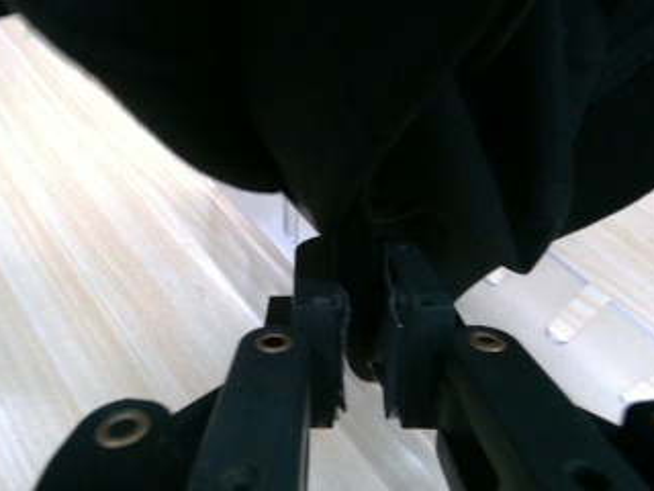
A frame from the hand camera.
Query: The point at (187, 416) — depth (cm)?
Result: about 6.6cm
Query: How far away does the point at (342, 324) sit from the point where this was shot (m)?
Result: about 0.082m
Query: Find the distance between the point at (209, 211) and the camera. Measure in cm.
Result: about 25.9cm
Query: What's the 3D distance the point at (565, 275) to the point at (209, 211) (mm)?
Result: about 186mm
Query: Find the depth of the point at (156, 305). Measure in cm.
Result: about 22.0cm
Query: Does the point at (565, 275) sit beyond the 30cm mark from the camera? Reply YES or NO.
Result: NO
